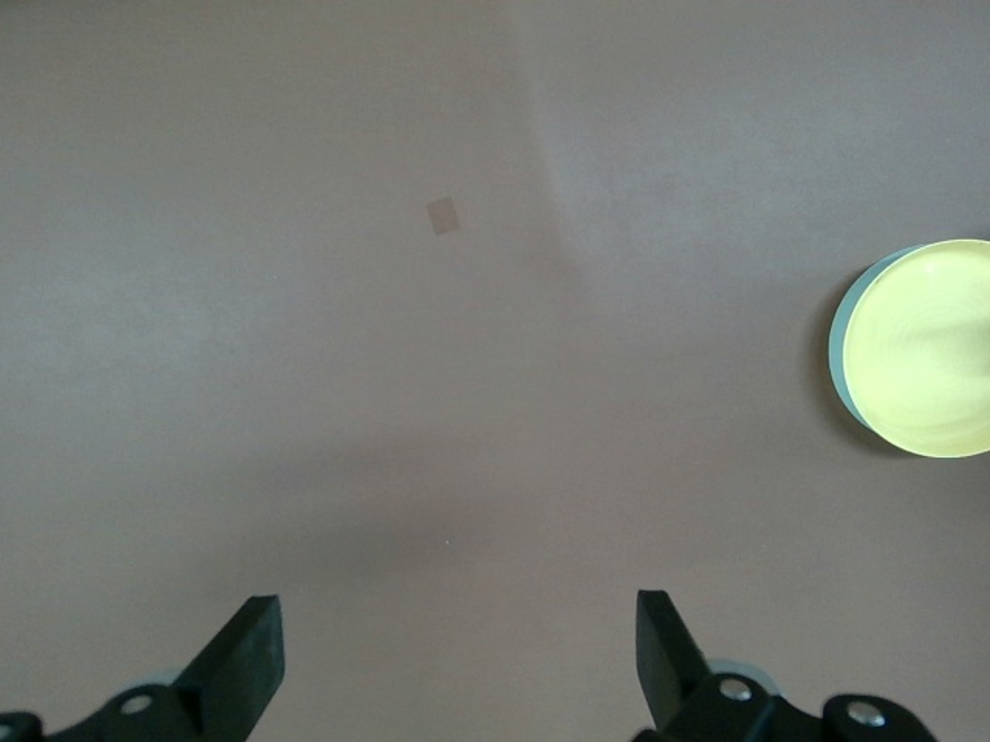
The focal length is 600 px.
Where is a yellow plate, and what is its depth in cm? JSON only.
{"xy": [916, 348], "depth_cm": 53.2}
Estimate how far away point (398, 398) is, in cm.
55.8
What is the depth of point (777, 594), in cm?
56.5
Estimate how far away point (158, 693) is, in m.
0.107
